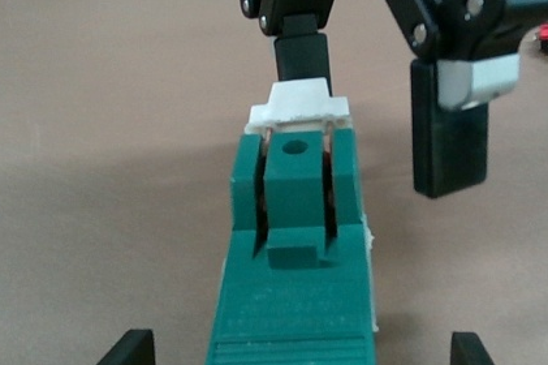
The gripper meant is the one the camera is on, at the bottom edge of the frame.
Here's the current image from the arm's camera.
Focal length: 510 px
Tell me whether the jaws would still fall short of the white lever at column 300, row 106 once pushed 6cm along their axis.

Nope

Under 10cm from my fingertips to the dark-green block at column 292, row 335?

Yep

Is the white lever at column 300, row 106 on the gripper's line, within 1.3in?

Nope

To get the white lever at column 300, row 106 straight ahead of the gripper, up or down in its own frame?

Up

